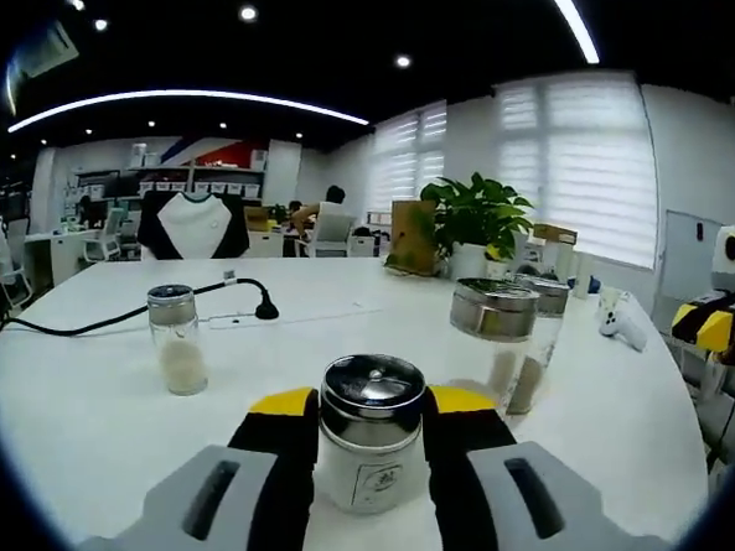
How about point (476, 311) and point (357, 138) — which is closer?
point (476, 311)

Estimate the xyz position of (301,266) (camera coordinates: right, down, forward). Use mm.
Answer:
(-210, -28, 818)

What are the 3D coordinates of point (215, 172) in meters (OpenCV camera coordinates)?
(-2.778, -1.857, 3.885)

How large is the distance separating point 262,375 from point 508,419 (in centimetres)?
23.4

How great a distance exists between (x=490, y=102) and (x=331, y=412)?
316.7 cm

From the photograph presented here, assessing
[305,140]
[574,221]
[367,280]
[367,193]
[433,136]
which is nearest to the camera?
[367,280]

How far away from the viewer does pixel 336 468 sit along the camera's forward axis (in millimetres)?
94

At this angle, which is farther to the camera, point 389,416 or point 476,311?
point 476,311

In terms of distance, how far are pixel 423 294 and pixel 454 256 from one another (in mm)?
253

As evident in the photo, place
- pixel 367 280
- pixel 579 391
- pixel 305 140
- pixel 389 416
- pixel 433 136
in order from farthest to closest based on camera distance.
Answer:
1. pixel 305 140
2. pixel 433 136
3. pixel 367 280
4. pixel 579 391
5. pixel 389 416

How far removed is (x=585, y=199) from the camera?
153.9cm

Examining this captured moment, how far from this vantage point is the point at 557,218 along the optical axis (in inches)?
70.54

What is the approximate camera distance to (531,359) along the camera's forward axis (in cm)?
17.5

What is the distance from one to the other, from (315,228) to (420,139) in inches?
77.94

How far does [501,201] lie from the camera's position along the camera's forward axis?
0.717 meters

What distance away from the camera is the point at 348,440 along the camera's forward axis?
0.282 ft

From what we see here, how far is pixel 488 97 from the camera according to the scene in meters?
2.167

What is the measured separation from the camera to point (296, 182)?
4.852 metres

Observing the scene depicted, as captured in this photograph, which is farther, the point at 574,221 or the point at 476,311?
the point at 574,221

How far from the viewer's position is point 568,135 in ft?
5.097

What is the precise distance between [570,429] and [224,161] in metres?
5.374

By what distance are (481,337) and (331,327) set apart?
26.8 centimetres

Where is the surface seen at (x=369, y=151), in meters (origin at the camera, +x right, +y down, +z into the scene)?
(0.035, -2.141, 4.154)
